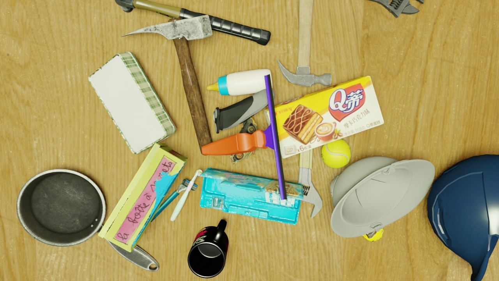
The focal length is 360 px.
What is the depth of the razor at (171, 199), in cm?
84.4
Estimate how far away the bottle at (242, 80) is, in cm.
79.0
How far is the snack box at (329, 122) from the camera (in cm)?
77.1
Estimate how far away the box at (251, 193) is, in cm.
77.7
